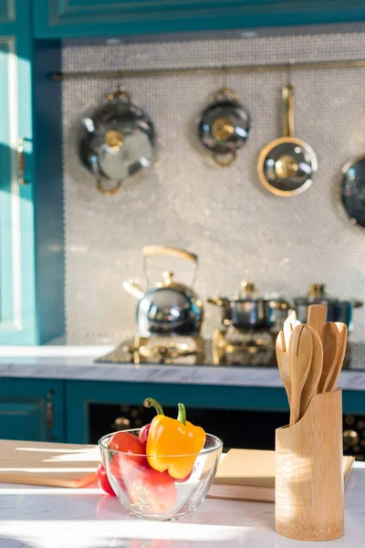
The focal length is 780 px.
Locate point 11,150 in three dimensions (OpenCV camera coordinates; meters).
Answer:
(-0.58, -0.42, 2.65)

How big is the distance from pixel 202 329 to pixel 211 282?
0.17 meters

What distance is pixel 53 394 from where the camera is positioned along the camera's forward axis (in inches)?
92.8

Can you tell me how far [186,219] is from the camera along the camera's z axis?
288cm

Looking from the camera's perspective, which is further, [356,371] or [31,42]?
[31,42]

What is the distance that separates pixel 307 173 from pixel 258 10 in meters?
0.61

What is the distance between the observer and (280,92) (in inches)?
109

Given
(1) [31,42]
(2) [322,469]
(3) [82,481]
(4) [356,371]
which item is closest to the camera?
(2) [322,469]

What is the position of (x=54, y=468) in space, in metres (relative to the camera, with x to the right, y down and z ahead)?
(-0.22, 0.33, 1.32)

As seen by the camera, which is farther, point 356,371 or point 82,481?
point 356,371

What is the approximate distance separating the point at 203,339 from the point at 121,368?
1.48ft

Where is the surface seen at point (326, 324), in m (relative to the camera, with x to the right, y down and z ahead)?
(0.20, 0.07, 1.06)

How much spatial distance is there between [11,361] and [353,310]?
1202 millimetres

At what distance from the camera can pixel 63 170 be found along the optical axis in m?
2.96

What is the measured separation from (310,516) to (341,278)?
5.97 ft

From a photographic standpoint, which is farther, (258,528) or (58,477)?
(58,477)

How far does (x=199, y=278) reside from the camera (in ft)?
9.46

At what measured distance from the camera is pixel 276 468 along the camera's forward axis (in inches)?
41.4

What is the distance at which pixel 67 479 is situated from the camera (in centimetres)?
126

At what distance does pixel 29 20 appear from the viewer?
260 cm

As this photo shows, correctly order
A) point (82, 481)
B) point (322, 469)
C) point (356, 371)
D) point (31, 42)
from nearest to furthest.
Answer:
1. point (322, 469)
2. point (82, 481)
3. point (356, 371)
4. point (31, 42)

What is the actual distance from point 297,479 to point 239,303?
57.8 inches

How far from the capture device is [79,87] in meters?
2.92
